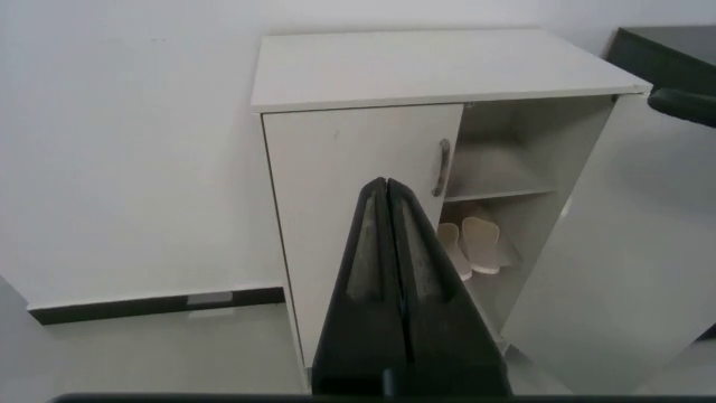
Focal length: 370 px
(1) Guess how far the spot at pixel (567,314) is from the lens. Say it as you would aloud.
Solution: Sixty-nine centimetres
(2) Estimate how far from the lens the spot at pixel (472,170) is. Say it as you would aloud.
Solution: Sixty-seven centimetres
(3) What depth does the camera see the spot at pixel (652,212) at? Say it as you would aloud.
Solution: Fifty-three centimetres
(4) Determine the distance from the spot at pixel (567,314) to the spot at pixel (469,77). Say it as you would aloud.
Solution: Fifty centimetres
(5) how far is the spot at pixel (292,343) from the spot at pixel (252,371) in real life
Say it as you would aloud.
Solution: Twelve centimetres
(6) If you stretched a string from the spot at pixel (472,170) straight to the spot at pixel (652,212), how long would it be? Say it as you would aloud.
Solution: Twenty-seven centimetres
(7) Is the spot at pixel (284,104) nearer to the point the photo was taken from than the spot at pixel (469,77)?
Solution: Yes
